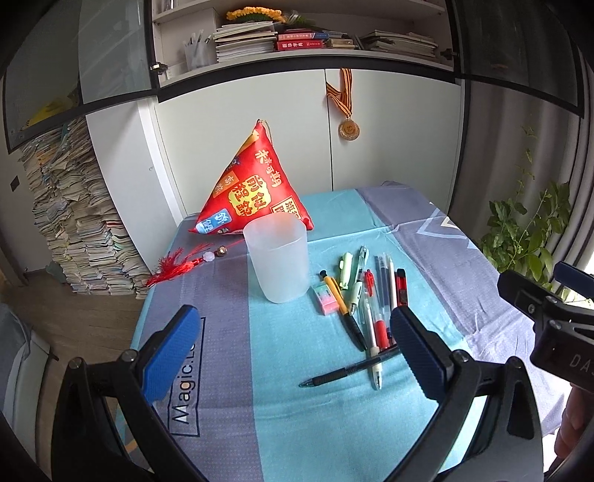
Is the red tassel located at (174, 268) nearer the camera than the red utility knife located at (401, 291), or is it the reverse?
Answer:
the red utility knife
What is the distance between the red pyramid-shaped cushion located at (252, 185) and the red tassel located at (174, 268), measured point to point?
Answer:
~7.7 inches
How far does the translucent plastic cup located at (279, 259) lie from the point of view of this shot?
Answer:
~9.7 inches
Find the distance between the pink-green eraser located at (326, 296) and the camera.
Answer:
~11.1 inches
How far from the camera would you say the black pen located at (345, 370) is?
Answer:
~7.9 inches
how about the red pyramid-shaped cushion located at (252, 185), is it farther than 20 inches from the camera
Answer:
no
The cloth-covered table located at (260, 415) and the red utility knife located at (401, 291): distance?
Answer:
~8.9 inches
